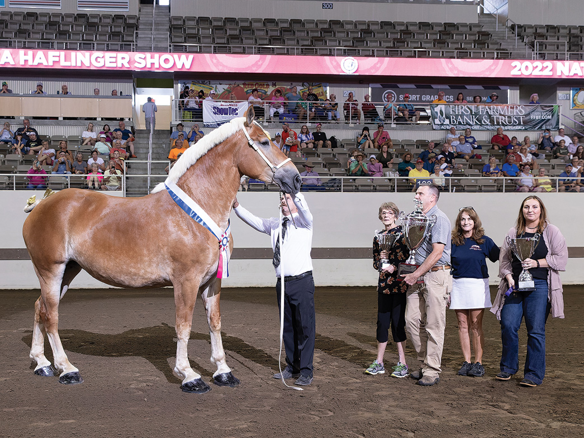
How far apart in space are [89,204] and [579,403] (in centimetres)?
506

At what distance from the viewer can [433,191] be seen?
5.39 metres

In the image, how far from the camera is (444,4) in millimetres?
26092

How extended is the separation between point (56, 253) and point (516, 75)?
2044cm

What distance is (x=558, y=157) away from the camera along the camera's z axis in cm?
1733

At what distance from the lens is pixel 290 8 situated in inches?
1007

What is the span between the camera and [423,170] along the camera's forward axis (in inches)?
569

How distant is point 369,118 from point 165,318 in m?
12.2

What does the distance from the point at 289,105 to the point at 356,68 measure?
405 centimetres

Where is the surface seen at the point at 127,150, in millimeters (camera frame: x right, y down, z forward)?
(-4960, -2076, 15569)

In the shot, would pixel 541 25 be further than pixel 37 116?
Yes

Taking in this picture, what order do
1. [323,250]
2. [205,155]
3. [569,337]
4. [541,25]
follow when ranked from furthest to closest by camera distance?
[541,25] > [323,250] > [569,337] > [205,155]

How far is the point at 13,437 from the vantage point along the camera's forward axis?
3924 mm

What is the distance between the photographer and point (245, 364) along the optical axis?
604 cm

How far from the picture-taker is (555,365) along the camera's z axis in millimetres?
6124

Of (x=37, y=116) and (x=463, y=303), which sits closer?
(x=463, y=303)

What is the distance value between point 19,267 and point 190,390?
9.22 metres

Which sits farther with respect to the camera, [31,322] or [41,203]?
[31,322]

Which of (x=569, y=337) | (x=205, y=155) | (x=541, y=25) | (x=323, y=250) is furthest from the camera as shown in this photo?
(x=541, y=25)

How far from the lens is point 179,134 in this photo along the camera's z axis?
623 inches

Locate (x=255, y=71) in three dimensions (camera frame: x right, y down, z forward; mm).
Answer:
(-1478, -5916, 20773)

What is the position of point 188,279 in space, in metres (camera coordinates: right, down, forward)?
(-0.97, 0.56, 4.84)

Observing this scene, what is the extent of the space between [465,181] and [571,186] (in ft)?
9.00
